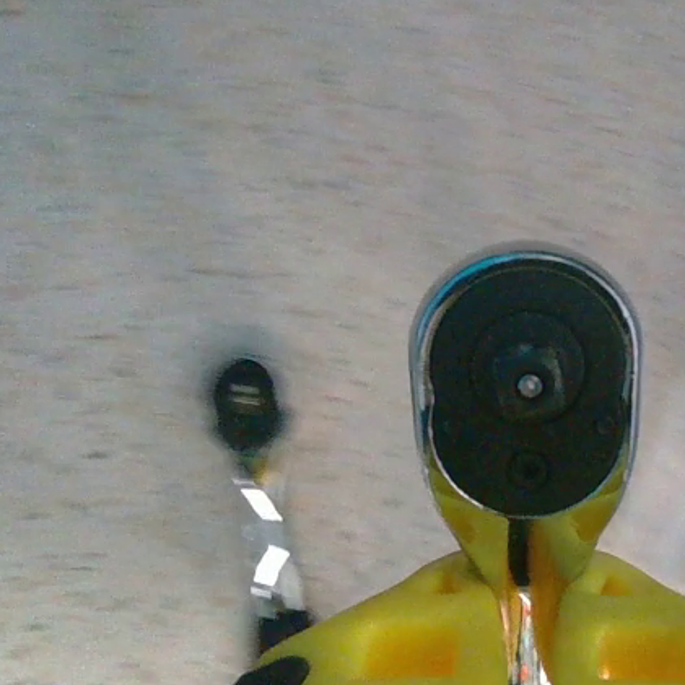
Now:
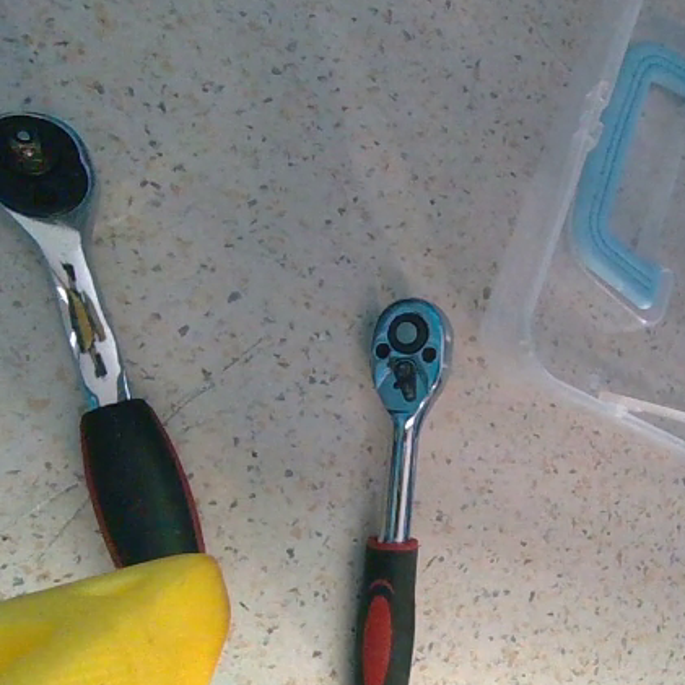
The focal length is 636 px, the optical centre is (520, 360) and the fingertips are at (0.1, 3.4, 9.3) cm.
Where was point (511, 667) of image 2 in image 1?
out of view
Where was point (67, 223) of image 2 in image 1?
[261, 448]
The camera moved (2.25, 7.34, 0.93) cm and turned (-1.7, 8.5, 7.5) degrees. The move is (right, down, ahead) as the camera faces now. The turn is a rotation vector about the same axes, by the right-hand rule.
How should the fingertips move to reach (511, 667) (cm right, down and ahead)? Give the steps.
Match in image 1: out of view, so can't triangulate
Estimated depth ~ 25.0 cm
Right of the camera = (x - centre x) * depth / focal length = (511 - 520) * 25.0 / 636 = -0.4 cm
Down from the camera = (y - centre y) * depth / focal length = (667 - 360) * 25.0 / 636 = 12.1 cm
Offset = (right, down, depth) - fingertips = (-0.4, 12.1, 25.0) - (0.1, 3.4, 9.3) = (-0.5, 8.7, 15.7) cm
Between the fingers? no
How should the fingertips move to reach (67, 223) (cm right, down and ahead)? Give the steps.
Match in image 1: (261, 448)
Lens distortion: small
Corrected for the turn = (261, 448) rotated by (1.7, -8.5, -7.5) degrees = (159, 476)
Disparity in y = 476 - 223 = 253 px
Pixels from centre = 476 - 360 = 116 px
Depth = (focal length * move down - pixels from centre * move ahead) / disparity = (636 * 7.34 - 116 * 0.93) / 253 = (4668.24 - 107.88) / 253 = 4560.36 / 253 = 18.0 cm
Right of the camera ~ -13.0 cm
Down from the camera ~ -3.9 cm
Offset = (right, down, depth) - fingertips = (-13.0, -3.9, 18.0) - (0.1, 3.4, 9.3) = (-13.1, -7.3, 8.7) cm
Between the fingers? no
